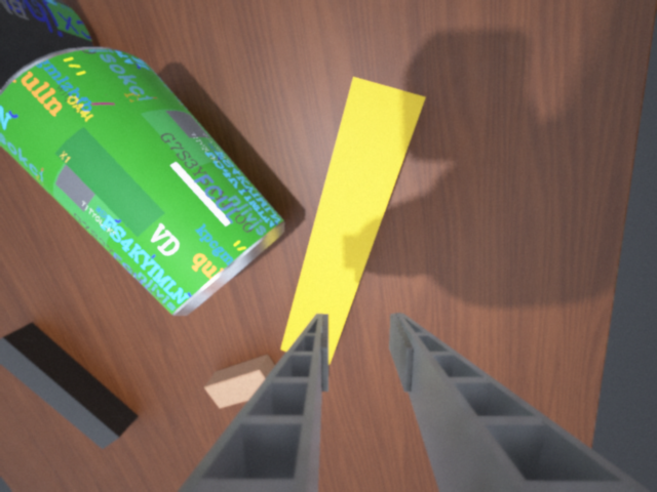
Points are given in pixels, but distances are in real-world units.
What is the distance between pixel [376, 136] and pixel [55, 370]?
about 32.9 cm
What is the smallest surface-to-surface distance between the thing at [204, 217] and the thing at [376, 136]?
about 1.5 cm
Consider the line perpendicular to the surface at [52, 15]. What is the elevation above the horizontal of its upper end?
about 0 deg
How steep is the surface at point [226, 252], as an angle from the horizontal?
about 40 deg
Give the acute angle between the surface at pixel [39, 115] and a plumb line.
about 75 deg
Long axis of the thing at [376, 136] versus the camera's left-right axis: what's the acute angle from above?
about 74 deg
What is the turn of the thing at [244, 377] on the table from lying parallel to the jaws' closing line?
about 27 deg
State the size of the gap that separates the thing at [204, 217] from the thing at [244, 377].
about 7.1 cm
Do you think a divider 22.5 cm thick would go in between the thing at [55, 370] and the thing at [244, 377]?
no
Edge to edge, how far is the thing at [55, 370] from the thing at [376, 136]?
about 19.7 cm
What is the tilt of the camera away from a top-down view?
about 22 deg
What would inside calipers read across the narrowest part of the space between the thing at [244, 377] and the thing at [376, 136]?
about 2.9 cm
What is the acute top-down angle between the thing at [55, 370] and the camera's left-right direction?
about 49 deg
